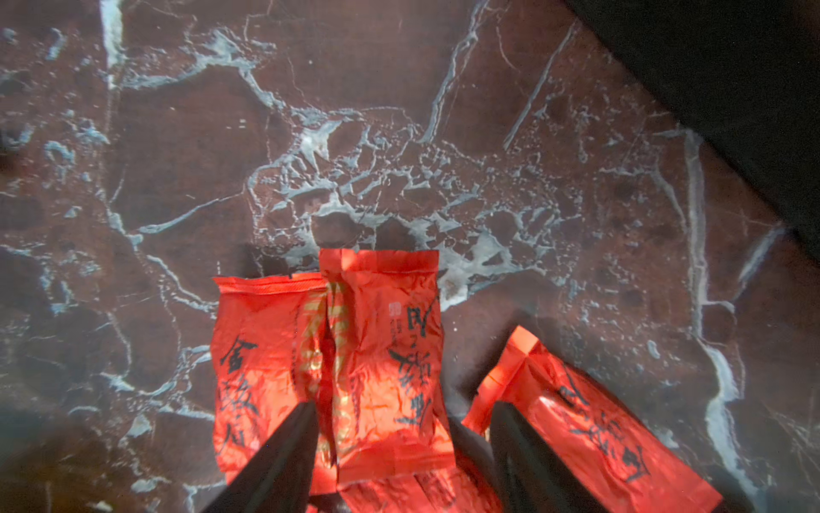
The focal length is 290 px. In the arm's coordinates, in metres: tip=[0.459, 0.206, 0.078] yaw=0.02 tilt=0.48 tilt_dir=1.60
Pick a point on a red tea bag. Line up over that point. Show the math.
Red tea bag: at (391, 433)
Going straight down, the gripper lands at: (404, 381)
Gap right in the picture ~ -0.005 m
Gap up in the picture ~ -0.024 m
Picture right, in the arm's axes = (cos(yaw), sin(yaw)) = (cos(0.02), sin(0.02)) = (1.000, 0.020)
Picture up, in the arm's axes = (-sin(yaw), cos(yaw)) = (-0.020, 1.000)
Move = gap right * picture right + gap up * picture up = -0.005 * (1.000, 0.020) + (-0.024) * (-0.020, 1.000) = (-0.005, -0.024) m
New position = tip + move = (0.459, 0.206) + (-0.005, -0.024) = (0.454, 0.182) m
Length of the move = sqrt((-0.005)**2 + (-0.024)**2) = 0.025 m
Already lined up (within 0.02 m)? 0.025 >= 0.02, so no
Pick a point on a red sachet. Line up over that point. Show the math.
Red sachet: at (633, 474)
Going straight down, the gripper lands at: (404, 381)
Gap right in the picture ~ 0.101 m
Gap up in the picture ~ -0.039 m
Picture right, in the arm's axes = (cos(yaw), sin(yaw)) = (cos(0.02), sin(0.02)) = (1.000, 0.020)
Picture up, in the arm's axes = (-sin(yaw), cos(yaw)) = (-0.020, 1.000)
Move = gap right * picture right + gap up * picture up = 0.101 * (1.000, 0.020) + (-0.039) * (-0.020, 1.000) = (0.102, -0.037) m
New position = tip + move = (0.459, 0.206) + (0.102, -0.037) = (0.561, 0.169) m
Length of the move = sqrt(0.102**2 + (-0.037)**2) = 0.109 m
Already lined up (within 0.02 m)? 0.109 >= 0.02, so no
